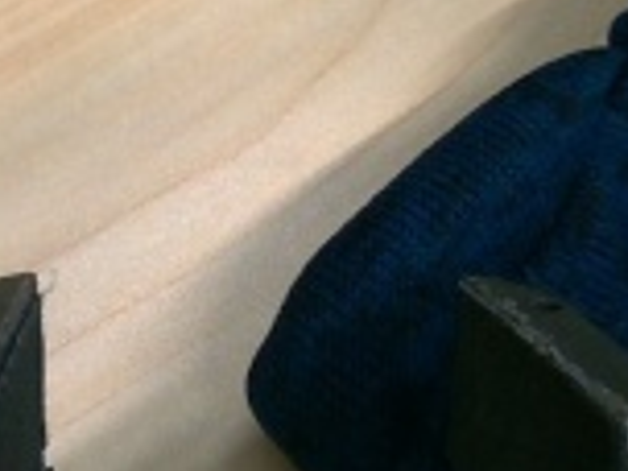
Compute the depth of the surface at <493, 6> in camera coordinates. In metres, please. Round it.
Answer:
That's 0.19 m.
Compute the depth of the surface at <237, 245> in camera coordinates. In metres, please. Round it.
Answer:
That's 0.15 m.
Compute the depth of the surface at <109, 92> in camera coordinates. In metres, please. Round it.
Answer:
That's 0.16 m.
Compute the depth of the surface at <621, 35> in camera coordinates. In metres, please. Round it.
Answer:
That's 0.16 m.
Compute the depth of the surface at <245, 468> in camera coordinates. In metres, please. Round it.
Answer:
That's 0.13 m.
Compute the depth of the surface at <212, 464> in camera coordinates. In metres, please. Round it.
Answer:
That's 0.13 m.
